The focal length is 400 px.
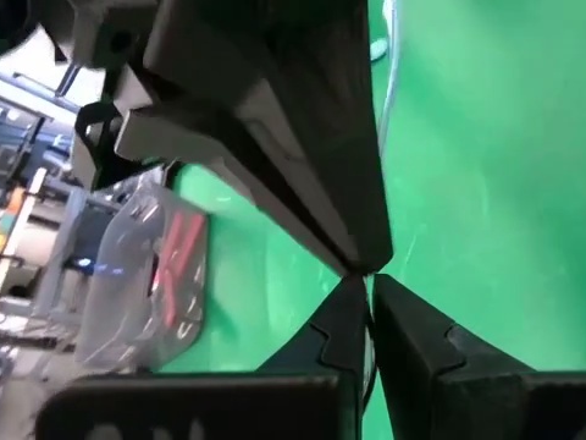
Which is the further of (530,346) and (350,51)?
(530,346)

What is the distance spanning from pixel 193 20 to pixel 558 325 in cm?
18.5

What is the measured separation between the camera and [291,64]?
0.288 ft

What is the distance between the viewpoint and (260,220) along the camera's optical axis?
396 mm

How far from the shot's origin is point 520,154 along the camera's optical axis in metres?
0.207

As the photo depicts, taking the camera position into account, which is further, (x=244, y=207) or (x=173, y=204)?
(x=173, y=204)

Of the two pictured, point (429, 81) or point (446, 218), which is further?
point (429, 81)

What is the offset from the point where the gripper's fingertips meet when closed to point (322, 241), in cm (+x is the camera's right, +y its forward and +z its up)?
(-1.3, 0.0, 1.4)

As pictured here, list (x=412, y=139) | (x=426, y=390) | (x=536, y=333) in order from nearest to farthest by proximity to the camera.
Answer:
(x=426, y=390) → (x=536, y=333) → (x=412, y=139)

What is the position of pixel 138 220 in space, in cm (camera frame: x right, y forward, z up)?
(-21.0, 56.5, -0.1)

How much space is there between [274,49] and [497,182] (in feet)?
0.571

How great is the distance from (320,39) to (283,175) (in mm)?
34

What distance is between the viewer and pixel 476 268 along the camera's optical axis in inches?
8.11

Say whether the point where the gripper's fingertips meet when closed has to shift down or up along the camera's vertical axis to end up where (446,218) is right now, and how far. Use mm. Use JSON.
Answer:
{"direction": "up", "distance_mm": 21}

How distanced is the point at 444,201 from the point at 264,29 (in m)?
0.183

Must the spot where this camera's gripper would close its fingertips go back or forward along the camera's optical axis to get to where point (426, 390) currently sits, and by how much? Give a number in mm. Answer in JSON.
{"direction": "back", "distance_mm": 48}

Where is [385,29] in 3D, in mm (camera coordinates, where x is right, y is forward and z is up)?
(81, 339, 166)

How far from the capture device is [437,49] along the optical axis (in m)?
0.284

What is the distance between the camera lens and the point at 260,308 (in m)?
0.347

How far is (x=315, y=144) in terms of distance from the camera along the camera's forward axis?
93 millimetres

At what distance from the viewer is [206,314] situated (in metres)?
0.416

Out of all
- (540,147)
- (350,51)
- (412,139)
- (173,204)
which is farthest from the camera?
(173,204)

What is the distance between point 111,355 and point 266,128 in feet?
1.419

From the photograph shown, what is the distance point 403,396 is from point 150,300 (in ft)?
1.206

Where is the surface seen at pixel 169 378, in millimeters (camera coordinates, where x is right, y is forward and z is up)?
(-11, 36, -14)

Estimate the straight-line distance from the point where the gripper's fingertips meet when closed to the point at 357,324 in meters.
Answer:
0.035

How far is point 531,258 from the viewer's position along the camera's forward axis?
0.607 feet
